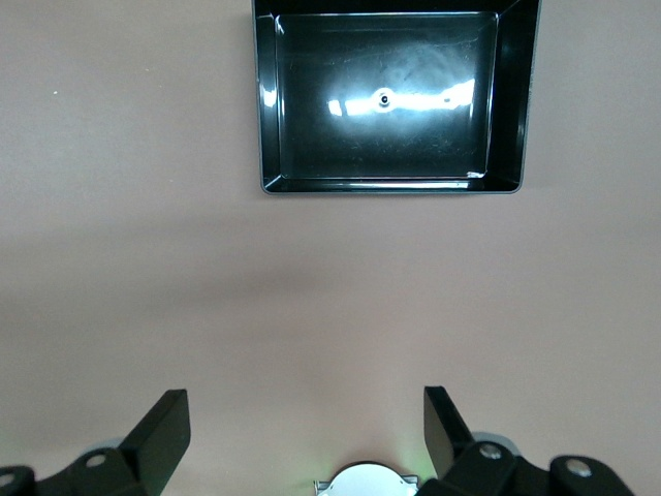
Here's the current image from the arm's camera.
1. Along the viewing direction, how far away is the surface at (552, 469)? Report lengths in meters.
Somewhere near 0.097 meters.
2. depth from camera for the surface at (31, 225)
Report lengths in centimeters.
I'd say 60.6 centimeters.
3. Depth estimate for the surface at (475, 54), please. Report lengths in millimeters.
The camera is 534 millimeters from the surface at (475, 54).
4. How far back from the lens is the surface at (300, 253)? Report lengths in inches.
It's about 24.0 inches away.
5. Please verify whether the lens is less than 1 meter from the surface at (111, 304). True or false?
True.
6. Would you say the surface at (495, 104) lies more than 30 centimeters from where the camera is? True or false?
True.
